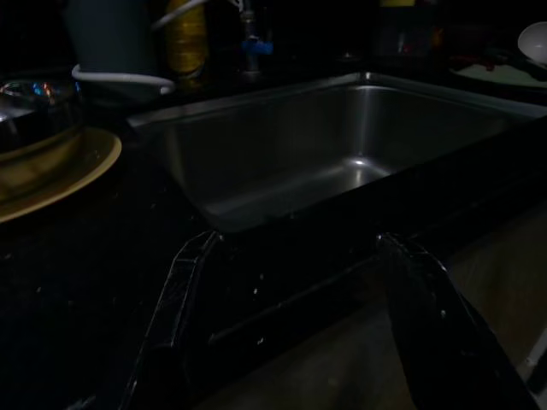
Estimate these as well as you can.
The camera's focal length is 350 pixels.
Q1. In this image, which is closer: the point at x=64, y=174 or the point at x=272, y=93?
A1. point at x=64, y=174

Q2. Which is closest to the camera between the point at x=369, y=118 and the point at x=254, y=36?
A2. point at x=254, y=36

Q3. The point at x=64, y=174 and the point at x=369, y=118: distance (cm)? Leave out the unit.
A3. 59.1

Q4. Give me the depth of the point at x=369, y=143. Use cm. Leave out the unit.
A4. 74.8

